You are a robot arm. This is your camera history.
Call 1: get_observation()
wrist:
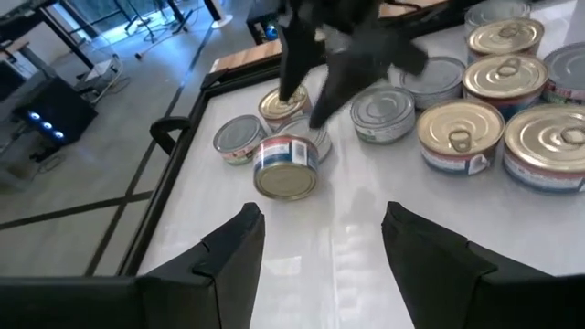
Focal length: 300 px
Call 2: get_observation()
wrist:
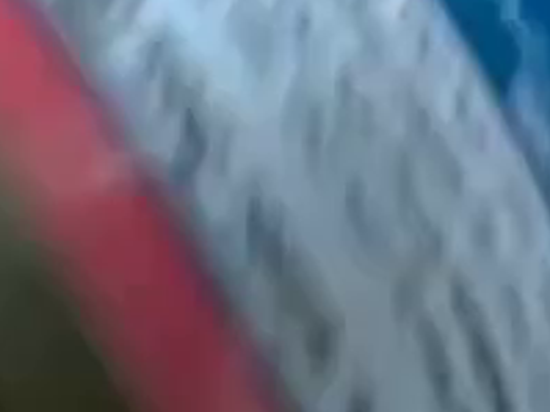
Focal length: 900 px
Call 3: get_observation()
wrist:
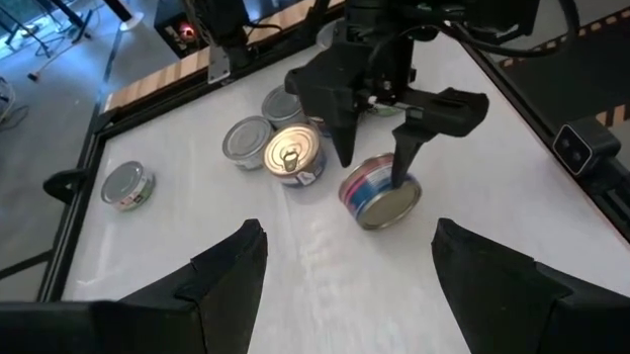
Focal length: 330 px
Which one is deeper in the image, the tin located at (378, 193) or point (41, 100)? point (41, 100)
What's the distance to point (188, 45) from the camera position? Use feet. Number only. 7.0
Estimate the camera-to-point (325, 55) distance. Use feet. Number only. 0.9
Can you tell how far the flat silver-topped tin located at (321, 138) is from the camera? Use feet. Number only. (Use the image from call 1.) 1.4
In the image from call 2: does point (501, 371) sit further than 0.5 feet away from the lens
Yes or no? No
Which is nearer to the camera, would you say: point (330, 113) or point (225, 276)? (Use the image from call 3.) point (225, 276)
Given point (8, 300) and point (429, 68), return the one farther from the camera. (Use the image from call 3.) point (8, 300)
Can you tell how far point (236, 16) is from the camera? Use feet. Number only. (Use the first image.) 12.0
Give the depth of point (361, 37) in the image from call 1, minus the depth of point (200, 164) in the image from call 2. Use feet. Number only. 0.5
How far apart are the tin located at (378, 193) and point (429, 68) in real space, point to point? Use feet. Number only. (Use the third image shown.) 1.0
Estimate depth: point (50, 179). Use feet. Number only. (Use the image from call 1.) 8.9
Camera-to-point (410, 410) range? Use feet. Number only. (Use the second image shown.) 0.2
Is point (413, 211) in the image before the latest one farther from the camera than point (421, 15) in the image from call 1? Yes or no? No
